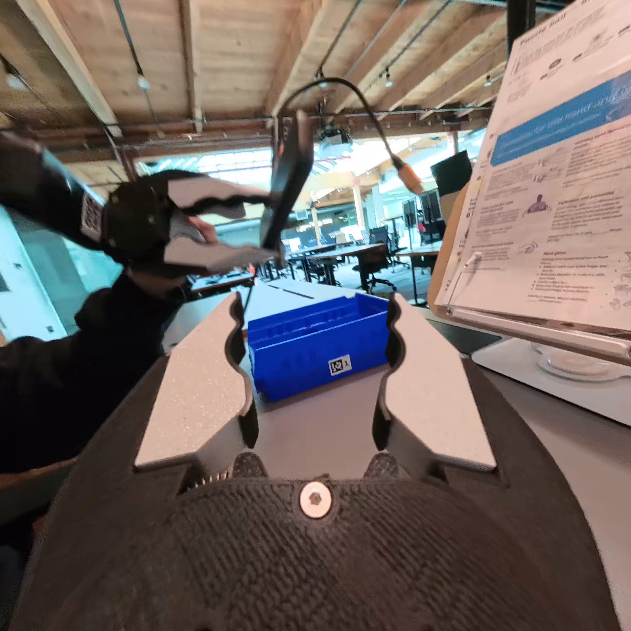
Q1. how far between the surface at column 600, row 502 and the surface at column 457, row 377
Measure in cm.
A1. Roughly 26.5 centimetres

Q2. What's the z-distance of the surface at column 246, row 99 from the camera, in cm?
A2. Roughly 437.7 centimetres

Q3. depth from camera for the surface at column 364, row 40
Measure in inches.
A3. Roughly 145.1 inches

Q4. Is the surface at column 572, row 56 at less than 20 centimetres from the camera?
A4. No

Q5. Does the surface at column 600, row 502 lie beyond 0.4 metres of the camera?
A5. No

